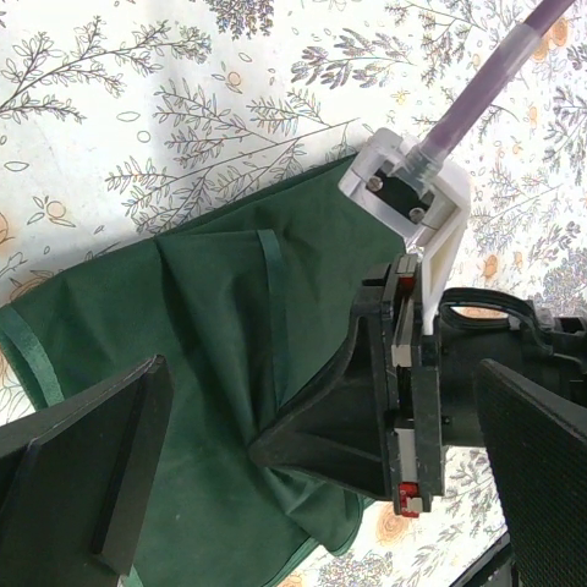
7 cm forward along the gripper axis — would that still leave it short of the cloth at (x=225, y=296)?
Yes.
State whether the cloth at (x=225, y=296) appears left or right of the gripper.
left
